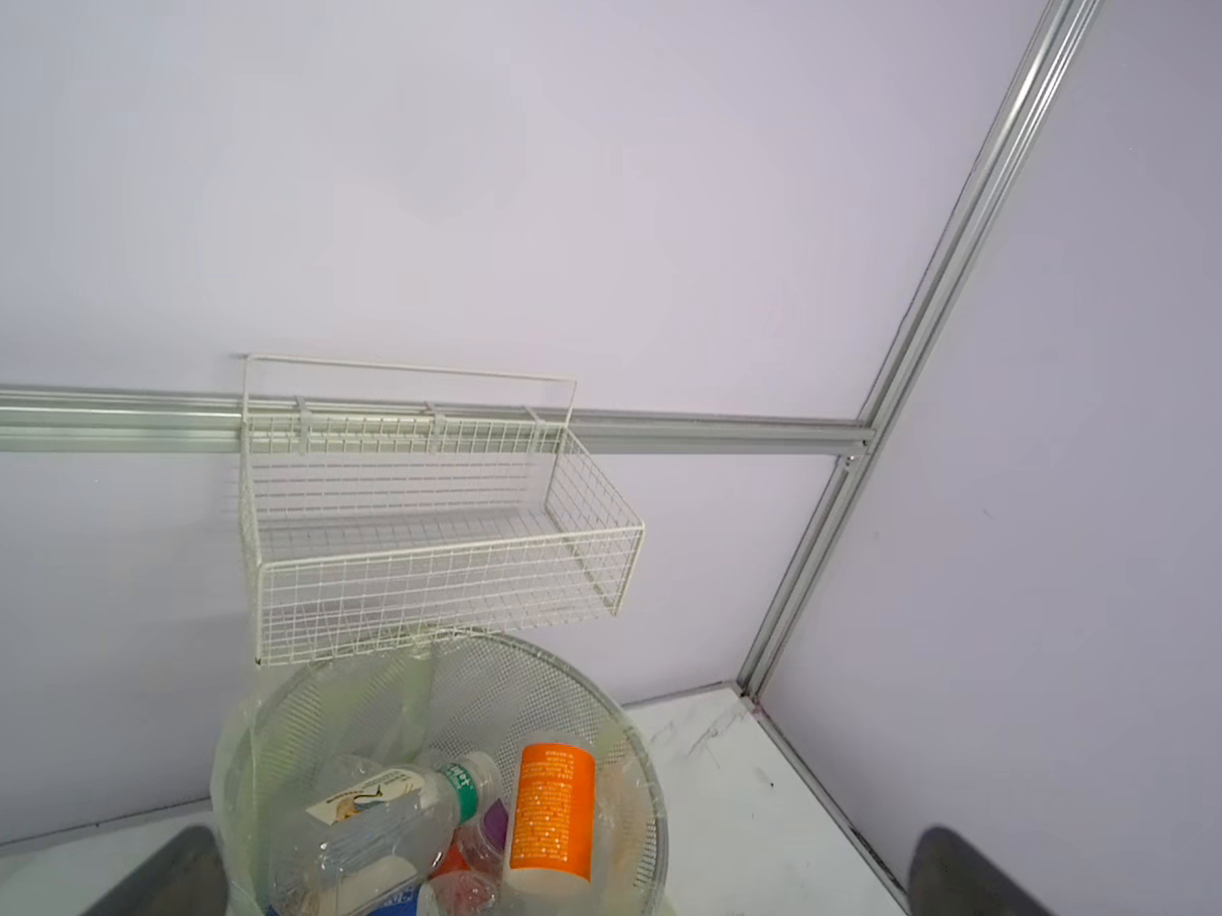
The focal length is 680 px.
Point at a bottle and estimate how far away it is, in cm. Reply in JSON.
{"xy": [359, 846], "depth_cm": 41.1}
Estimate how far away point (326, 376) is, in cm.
51.2
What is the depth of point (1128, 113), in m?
0.619
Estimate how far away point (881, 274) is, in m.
0.727
